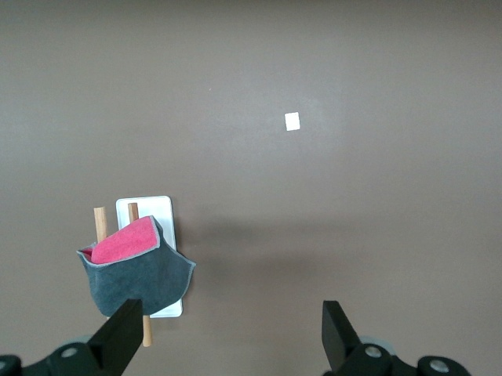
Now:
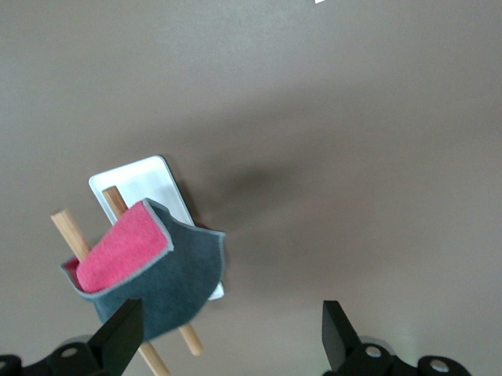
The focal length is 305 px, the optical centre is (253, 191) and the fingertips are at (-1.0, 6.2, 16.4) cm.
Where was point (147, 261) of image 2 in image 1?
[139, 251]
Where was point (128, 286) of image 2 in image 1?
[121, 269]
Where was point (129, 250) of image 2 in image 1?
[131, 242]
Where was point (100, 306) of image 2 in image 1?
[97, 278]
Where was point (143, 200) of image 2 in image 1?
[150, 216]
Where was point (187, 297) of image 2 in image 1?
[155, 294]
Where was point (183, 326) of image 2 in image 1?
[145, 316]
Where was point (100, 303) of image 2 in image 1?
[98, 275]
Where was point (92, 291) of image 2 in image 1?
[98, 263]
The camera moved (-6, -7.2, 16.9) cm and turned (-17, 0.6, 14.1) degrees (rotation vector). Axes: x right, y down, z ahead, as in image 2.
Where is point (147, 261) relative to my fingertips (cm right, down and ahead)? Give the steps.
In image 1: (139, 251)
Lens distortion: small
With the camera's turn undone = (139, 251) rotated by (17, -0.6, -14.1) degrees = (145, 186)
Shift in y = 186 - 261 = -75 px
Pixels from centre = 186 - 191 = -5 px
Depth = (focal length * move down - pixels from centre * move ahead) / shift = (305 * (-7.2) - (-5) * 16.9) / (-75) = (-2196 - (-84.5)) / (-75) = -2111.5 / (-75) = 28.2 cm
Right of the camera = (x - centre x) * depth / focal length = (147 - 253) * 28.2 / 305 = -9.8 cm
Down from the camera = (y - centre y) * depth / focal length = (261 - 191) * 28.2 / 305 = 6.5 cm
Offset = (right, down, depth) - fingertips = (-9.8, 6.5, 28.2) - (-1.0, 6.2, 16.4) = (-8.8, 0.3, 11.8) cm
Would the fingertips close on that exact spot? no
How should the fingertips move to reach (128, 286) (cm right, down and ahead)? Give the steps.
In image 1: (121, 269)
Lens distortion: small
With the camera's turn undone = (121, 269) rotated by (17, -0.6, -14.1) degrees = (134, 207)
Shift in y = 207 - 286 = -79 px
Pixels from centre = 207 - 191 = 16 px
Depth = (focal length * move down - pixels from centre * move ahead) / shift = (305 * (-7.2) - 16 * 16.9) / (-79) = (-2196 - 270.4) / (-79) = -2466.4 / (-79) = 31.2 cm
Right of the camera: about -13.0 cm
Down from the camera: about 9.8 cm
Offset = (right, down, depth) - fingertips = (-13.0, 9.8, 31.2) - (-1.0, 6.2, 16.4) = (-12.0, 3.6, 14.8) cm
Would the fingertips close on that exact spot? no
